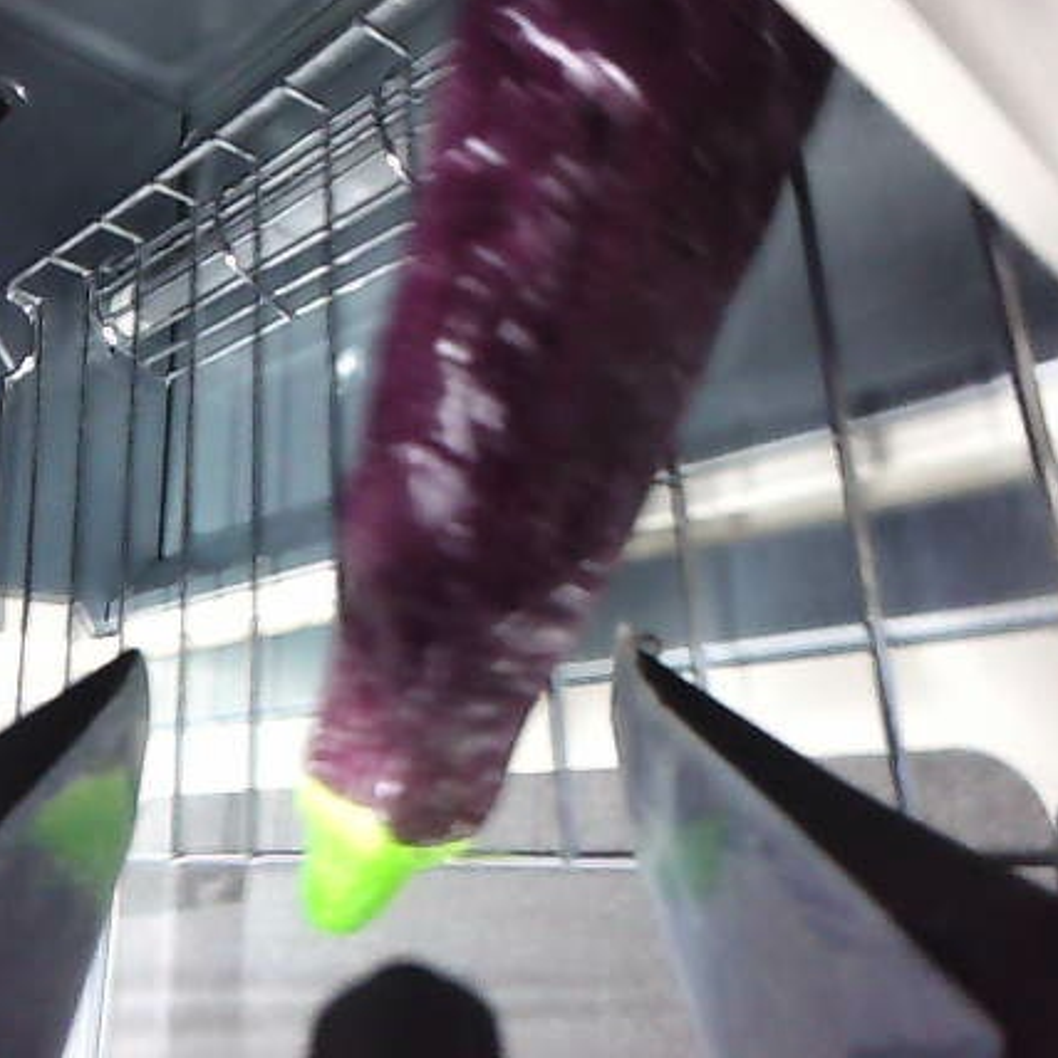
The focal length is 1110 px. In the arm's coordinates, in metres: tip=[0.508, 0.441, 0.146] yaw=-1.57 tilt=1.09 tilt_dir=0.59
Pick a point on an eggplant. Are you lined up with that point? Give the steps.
Eggplant: at (561, 340)
Spot straight below the gripper: (445, 690)
Gap right in the picture: about 0.028 m
Gap up in the picture: about 0.035 m
Picture right, in the arm's axes = (cos(yaw), sin(yaw)) = (cos(-1.57), sin(-1.57)) = (0.001, -1.000)
Picture up, in the arm's axes = (-sin(yaw), cos(yaw)) = (1.000, 0.001)
Move = gap right * picture right + gap up * picture up = 0.028 * (0.001, -1.000) + 0.035 * (1.000, 0.001) = (0.035, -0.028) m
Target = tip + move = (0.508, 0.441) + (0.035, -0.028) = (0.543, 0.413) m
Distance to move = sqrt(0.035^2 + (-0.028)^2) = 0.045 m
Lined up (within 0.02 m)? 0.045 >= 0.02, so no
